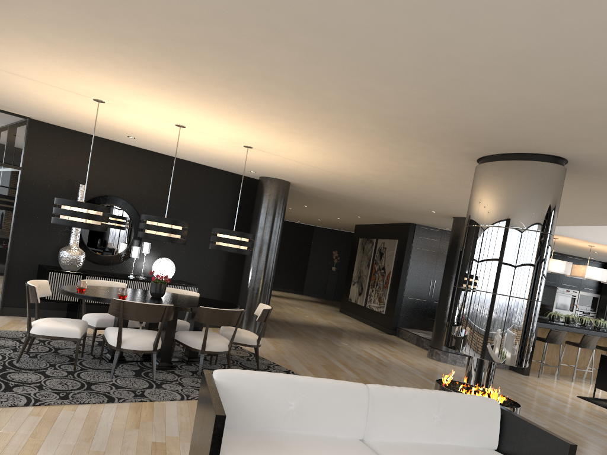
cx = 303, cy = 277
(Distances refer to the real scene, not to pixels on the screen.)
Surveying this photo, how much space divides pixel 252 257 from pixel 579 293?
377 inches

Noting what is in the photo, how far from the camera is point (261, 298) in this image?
8.96m

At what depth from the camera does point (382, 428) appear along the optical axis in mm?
3231

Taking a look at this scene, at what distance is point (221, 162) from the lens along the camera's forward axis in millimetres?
8147

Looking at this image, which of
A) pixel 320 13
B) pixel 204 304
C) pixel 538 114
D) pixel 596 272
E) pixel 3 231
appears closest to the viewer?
pixel 320 13

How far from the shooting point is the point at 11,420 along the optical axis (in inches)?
149

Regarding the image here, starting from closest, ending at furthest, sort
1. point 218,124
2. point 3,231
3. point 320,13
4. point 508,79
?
1. point 320,13
2. point 508,79
3. point 218,124
4. point 3,231

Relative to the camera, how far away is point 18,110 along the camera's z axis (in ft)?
22.0

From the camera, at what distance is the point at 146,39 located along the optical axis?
3.40 meters

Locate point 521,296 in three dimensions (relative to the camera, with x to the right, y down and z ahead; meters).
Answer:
(1.88, 0.16, 4.52)

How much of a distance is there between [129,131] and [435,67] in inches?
193

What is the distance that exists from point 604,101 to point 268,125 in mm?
3001

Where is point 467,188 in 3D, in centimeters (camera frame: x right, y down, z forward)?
(211, -115, 674)

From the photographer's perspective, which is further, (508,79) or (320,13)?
(508,79)

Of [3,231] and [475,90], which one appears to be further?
[3,231]

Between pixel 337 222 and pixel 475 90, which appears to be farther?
pixel 337 222

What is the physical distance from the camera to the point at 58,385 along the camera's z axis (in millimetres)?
4652

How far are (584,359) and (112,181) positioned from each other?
9839 millimetres

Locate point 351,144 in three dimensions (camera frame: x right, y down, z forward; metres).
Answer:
(0.49, -1.37, 5.36)

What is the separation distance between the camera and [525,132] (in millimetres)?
3968

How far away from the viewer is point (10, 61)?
449cm

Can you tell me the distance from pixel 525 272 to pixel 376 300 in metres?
9.11

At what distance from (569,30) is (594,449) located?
4.86 meters
